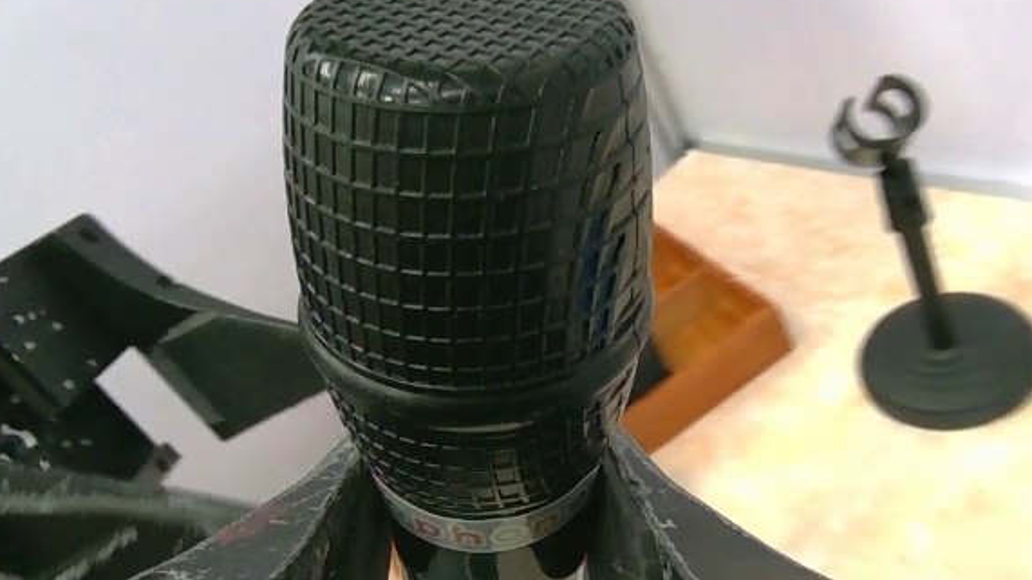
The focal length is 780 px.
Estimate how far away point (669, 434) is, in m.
0.597
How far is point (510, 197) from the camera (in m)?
0.075
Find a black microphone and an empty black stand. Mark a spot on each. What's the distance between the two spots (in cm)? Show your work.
Black microphone: pixel (469, 194), depth ≈ 7.5 cm
Empty black stand: pixel (942, 347), depth ≈ 51.3 cm
Difference in the image plane ≈ 28.7 cm
Depth difference = 51.3 - 7.5 = 43.8 cm
Distance = sqrt(difference in the image plane^2 + depth difference^2) = sqrt(28.7^2 + 43.8^2) = 52.4 cm
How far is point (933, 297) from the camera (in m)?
0.488
